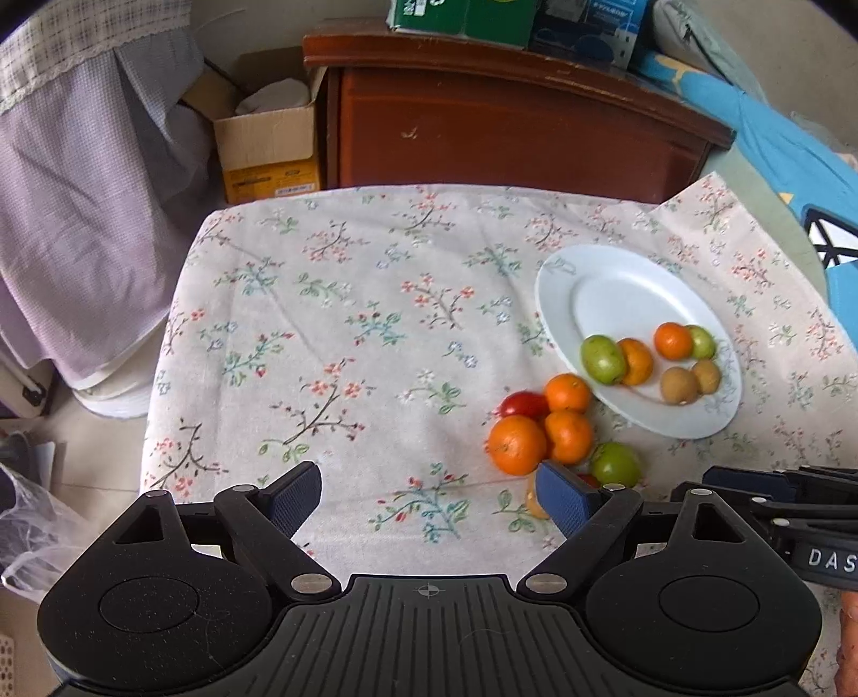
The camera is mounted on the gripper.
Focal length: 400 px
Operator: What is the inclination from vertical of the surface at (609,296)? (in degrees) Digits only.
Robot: 87
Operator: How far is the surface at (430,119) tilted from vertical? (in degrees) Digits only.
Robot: 2
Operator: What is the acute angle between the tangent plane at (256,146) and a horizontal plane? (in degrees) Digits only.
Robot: 81
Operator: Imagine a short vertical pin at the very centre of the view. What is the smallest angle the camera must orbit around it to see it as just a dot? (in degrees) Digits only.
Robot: 40
